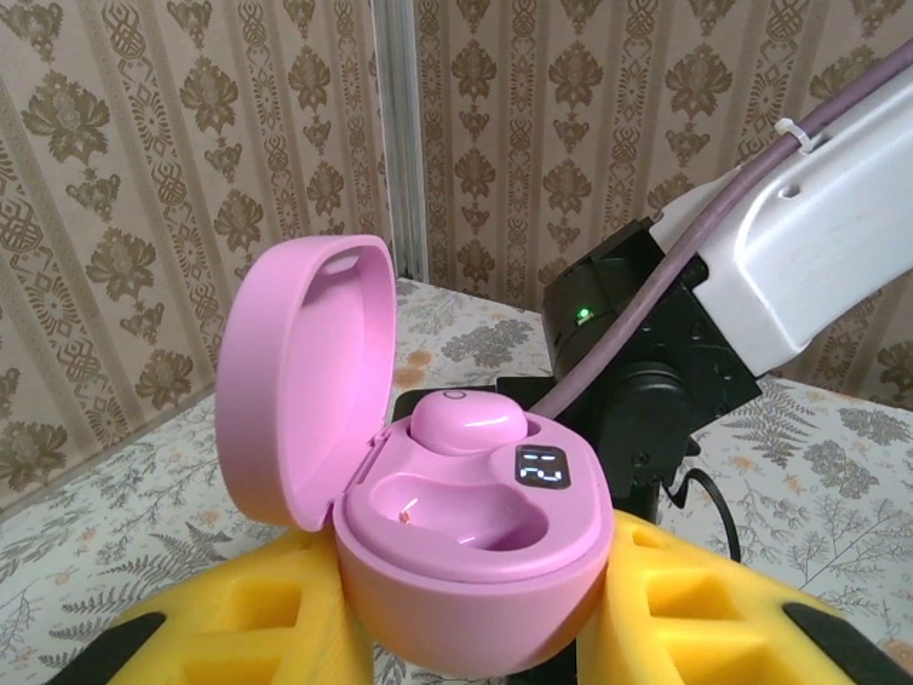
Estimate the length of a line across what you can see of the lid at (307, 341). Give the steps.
Real span: about 3.8 cm
Edge pixels: (292, 524), (316, 237)
Span in pixels = sqrt((316 - 292)^2 + (524 - 237)^2) = 288 px
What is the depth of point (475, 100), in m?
0.743
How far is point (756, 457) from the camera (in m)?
0.520
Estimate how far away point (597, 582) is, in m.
0.071
